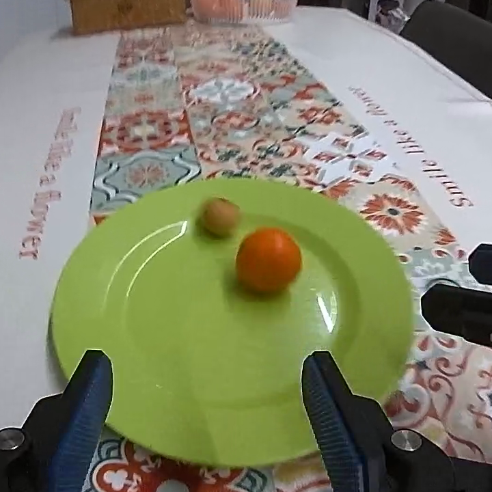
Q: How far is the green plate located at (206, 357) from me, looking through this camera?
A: Looks like 23.1 cm.
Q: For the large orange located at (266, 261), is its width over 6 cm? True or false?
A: False.
